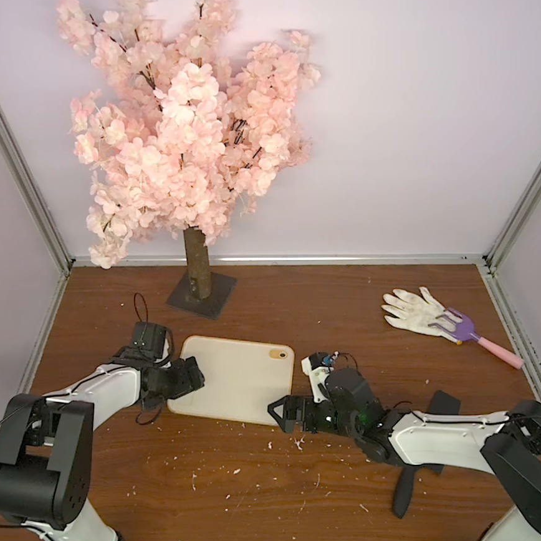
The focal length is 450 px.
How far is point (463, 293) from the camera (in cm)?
116.8
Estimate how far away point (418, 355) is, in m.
1.049
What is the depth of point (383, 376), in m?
1.015
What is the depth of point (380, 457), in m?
0.673
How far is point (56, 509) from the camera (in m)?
0.463
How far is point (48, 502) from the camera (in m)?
0.464
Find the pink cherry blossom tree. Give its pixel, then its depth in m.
(177, 166), 0.658 m
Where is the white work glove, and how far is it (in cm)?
(406, 311), 112.2 cm
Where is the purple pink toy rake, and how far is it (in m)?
(465, 331), 1.068 m
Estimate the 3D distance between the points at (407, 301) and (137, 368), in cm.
72.8
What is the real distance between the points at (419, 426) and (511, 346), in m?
0.579
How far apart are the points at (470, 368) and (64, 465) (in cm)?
88.3
